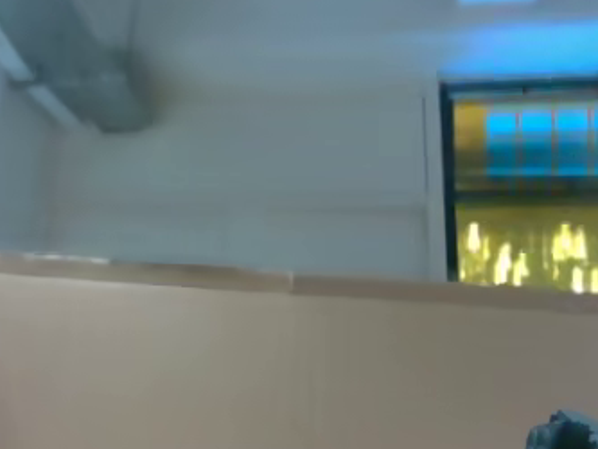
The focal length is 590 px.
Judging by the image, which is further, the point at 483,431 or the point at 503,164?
the point at 503,164

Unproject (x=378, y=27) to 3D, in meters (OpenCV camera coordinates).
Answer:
(0.323, -0.814, 2.446)

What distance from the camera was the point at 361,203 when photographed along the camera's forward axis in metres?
2.440

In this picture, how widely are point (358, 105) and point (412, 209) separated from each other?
20.52 inches

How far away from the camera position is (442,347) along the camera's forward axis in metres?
0.782

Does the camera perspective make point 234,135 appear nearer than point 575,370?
No

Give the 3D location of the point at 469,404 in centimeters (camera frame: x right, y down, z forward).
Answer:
(21.9, 23.3, 76.0)

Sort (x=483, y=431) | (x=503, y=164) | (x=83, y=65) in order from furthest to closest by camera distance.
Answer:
(x=503, y=164)
(x=83, y=65)
(x=483, y=431)

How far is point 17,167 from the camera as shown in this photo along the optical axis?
2.522 meters

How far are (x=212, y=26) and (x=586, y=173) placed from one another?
5.574ft

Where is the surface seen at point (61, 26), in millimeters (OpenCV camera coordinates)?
(-941, -787, 2266)

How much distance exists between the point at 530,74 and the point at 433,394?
2.082 metres

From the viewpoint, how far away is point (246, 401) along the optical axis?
2.564 feet

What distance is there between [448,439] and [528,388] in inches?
4.83

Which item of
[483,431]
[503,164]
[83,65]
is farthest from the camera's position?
[503,164]

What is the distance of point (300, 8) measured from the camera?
97.32 inches

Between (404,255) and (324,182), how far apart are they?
454 mm

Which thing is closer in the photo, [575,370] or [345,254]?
[575,370]

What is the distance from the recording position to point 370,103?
256.3 cm

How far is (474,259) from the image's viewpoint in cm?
244.3

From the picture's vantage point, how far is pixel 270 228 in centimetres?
244.4

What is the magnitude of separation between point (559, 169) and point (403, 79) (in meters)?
0.755

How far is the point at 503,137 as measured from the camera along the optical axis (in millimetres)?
2549
